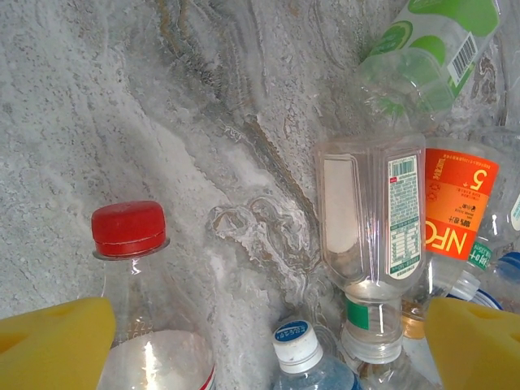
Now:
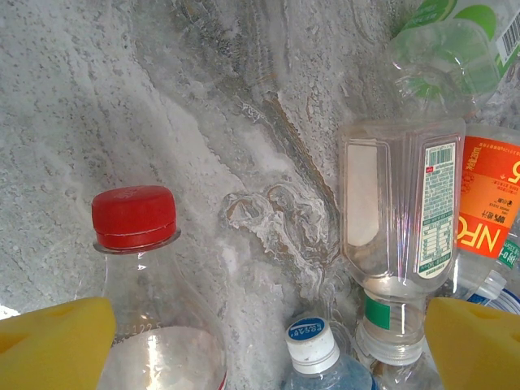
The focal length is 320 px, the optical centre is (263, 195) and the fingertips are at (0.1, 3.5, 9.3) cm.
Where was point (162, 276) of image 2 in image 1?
[155, 282]
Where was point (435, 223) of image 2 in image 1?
[402, 228]
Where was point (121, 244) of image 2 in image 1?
[117, 251]
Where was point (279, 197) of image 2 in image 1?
[261, 209]
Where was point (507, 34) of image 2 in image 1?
[457, 59]
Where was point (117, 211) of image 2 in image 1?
[113, 223]
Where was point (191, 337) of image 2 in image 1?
[182, 339]
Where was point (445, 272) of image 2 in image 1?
[417, 274]
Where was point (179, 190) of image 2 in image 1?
[170, 205]
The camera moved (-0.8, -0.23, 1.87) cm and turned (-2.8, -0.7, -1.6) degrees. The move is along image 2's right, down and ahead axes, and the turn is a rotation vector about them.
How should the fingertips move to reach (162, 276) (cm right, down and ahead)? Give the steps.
In image 1: (155, 282)
Lens distortion: small
With the camera's turn undone = (155, 282) rotated by (2.8, 0.7, 1.6) degrees = (158, 262)
Shift in y = 262 - 276 = -14 px
Pixels from centre = 262 - 195 = 67 px
Depth = (focal length * move down - pixels from centre * move ahead) / shift = (320 * (-0.23) - 67 * 1.87) / (-14) = (-73.6 - 125.29) / (-14) = -198.89 / (-14) = 14.2 cm
Right of the camera = (x - centre x) * depth / focal length = (162 - 263) * 14.2 / 320 = -4.5 cm
Down from the camera = (y - centre y) * depth / focal length = (276 - 195) * 14.2 / 320 = 3.6 cm
From the fingertips = (right, down, depth) - fingertips = (-4.5, 3.6, 14.2) - (0.1, 3.5, 9.3) = (-4.6, 0.1, 4.9) cm
Between the fingers? no
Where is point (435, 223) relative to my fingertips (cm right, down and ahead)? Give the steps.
In image 1: (402, 228)
Lens distortion: small
With the camera's turn undone = (402, 228) rotated by (2.8, 0.7, 1.6) degrees = (405, 216)
Shift in x = 405 - 435 = -30 px
Pixels from centre = 405 - 263 = 142 px
Depth = (focal length * move right - pixels from centre * move ahead) / shift = (320 * (-0.8) - 142 * 1.87) / (-30) = (-256 - 265.54) / (-30) = -521.54 / (-30) = 17.4 cm
Right of the camera = (x - centre x) * depth / focal length = (435 - 263) * 17.4 / 320 = 9.4 cm
Down from the camera = (y - centre y) * depth / focal length = (223 - 195) * 17.4 / 320 = 1.5 cm
From the fingertips = (right, down, depth) - fingertips = (9.4, 1.5, 17.4) - (0.1, 3.5, 9.3) = (9.3, -2.0, 8.1) cm
Between the fingers? no
